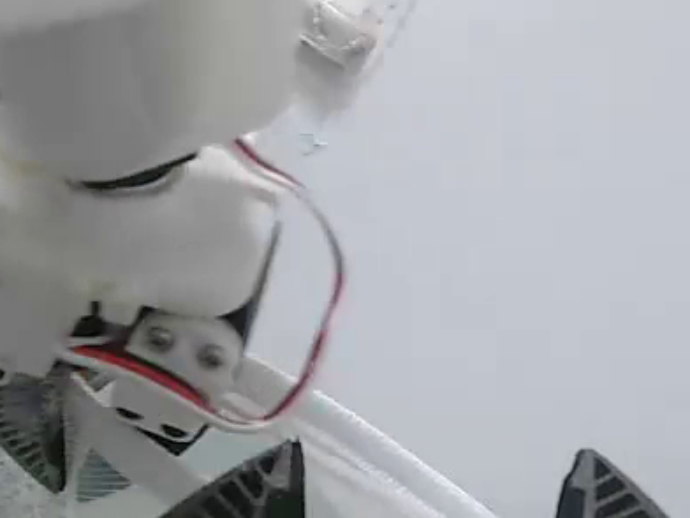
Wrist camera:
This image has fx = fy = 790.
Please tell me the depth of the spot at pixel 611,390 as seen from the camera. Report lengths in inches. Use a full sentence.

The distance between the lens and the spot at pixel 611,390 is 16.5 inches.

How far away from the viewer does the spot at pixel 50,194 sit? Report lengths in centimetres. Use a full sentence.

The camera sees the spot at pixel 50,194 at a depth of 13.1 centimetres.

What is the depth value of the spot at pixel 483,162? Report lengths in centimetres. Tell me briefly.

The spot at pixel 483,162 sits 47.9 centimetres from the camera.

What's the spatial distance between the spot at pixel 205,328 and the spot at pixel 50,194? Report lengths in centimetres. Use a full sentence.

The segment joining the spot at pixel 205,328 and the spot at pixel 50,194 has a length of 3.6 centimetres.

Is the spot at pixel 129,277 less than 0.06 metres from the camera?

nope

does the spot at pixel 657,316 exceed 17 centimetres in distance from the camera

yep

